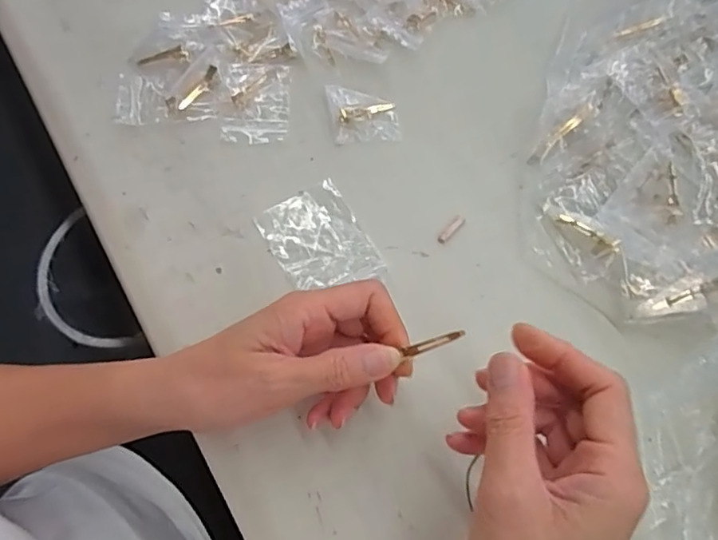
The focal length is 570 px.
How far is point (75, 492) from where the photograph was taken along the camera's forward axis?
1.336ft

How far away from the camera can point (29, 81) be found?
44.8 centimetres

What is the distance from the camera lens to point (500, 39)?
0.46m

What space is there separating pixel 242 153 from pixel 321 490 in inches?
9.39

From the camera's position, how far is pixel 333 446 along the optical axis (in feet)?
1.09

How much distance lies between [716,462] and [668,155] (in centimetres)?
19.3

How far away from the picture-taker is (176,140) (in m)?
0.42

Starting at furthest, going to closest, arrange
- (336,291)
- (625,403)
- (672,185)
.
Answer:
(672,185) > (336,291) > (625,403)

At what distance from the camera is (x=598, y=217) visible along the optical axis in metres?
0.37

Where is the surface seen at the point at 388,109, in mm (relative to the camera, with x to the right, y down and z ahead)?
(22, -122, 431)

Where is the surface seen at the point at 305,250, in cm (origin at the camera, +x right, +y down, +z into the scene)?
(-3.6, -1.3, 38.4)

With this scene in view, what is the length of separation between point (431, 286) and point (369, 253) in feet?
0.15

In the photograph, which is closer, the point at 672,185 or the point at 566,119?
the point at 672,185

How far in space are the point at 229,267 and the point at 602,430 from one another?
0.803ft

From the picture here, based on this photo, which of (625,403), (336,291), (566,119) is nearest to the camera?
(625,403)

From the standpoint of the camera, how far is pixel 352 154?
16.41 inches

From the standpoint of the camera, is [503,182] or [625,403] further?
[503,182]

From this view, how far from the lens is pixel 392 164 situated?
41.3cm

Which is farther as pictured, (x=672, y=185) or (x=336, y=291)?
(x=672, y=185)

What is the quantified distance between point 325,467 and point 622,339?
199 millimetres

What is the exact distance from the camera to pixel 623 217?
364 mm

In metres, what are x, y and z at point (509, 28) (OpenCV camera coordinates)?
(0.122, -0.196, 0.461)

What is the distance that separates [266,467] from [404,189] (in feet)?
0.67
